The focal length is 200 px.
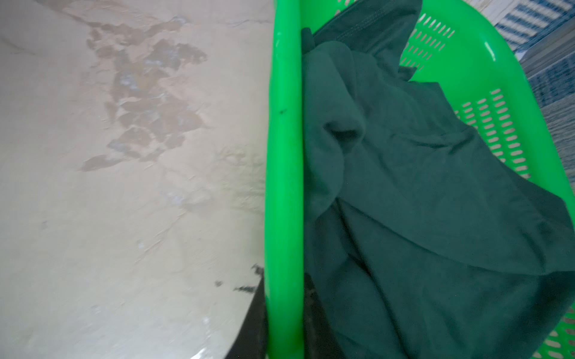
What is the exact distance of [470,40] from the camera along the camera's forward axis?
0.682 feet

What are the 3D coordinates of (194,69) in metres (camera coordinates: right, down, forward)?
(-0.107, -0.121, 0.241)

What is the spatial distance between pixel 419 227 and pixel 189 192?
0.695 feet

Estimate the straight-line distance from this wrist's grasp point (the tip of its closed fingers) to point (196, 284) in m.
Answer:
0.12

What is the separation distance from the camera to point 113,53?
228 millimetres

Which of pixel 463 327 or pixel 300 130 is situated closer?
pixel 300 130

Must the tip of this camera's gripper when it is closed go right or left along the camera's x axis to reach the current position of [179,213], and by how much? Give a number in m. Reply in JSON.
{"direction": "left", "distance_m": 0.101}

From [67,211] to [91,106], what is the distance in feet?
0.33

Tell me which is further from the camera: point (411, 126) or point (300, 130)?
point (411, 126)

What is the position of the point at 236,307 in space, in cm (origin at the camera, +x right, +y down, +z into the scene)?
(-4.4, 11.1, 18.4)

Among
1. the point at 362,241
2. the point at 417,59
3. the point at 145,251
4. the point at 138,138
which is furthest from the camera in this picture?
the point at 417,59

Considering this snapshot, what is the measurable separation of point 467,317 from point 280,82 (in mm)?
213

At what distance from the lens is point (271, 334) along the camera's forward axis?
0.205 feet

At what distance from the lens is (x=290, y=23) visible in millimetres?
102

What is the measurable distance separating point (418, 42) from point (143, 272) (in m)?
0.35

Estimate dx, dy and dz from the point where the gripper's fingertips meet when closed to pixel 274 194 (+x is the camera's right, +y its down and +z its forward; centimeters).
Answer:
(-0.3, -4.4, -1.5)

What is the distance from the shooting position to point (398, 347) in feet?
0.47

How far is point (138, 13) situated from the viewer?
24.7 cm

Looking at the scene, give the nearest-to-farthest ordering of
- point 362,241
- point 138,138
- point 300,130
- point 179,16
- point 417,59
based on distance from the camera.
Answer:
1. point 300,130
2. point 362,241
3. point 138,138
4. point 417,59
5. point 179,16

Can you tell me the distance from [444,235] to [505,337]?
0.08m

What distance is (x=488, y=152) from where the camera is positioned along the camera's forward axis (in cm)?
20.2

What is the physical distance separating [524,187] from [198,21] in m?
0.40

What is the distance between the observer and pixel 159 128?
0.21 meters

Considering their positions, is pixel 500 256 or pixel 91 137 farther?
pixel 91 137

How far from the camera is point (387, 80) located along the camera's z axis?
0.718ft

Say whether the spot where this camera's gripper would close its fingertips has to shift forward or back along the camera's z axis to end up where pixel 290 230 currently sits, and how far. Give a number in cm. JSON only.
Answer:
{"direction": "back", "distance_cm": 1.8}

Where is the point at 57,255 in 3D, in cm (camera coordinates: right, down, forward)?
(-19.1, 6.2, 17.0)
